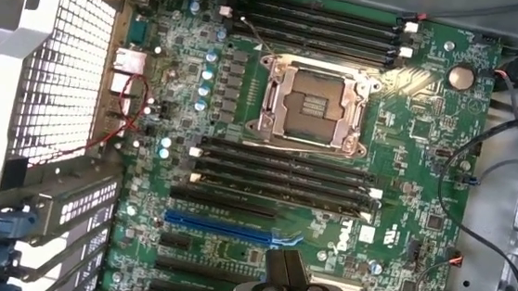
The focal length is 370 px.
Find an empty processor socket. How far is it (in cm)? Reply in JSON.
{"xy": [311, 107], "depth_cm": 30.3}
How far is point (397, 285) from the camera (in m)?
0.303
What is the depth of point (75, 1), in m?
0.214
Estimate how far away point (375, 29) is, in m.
0.301
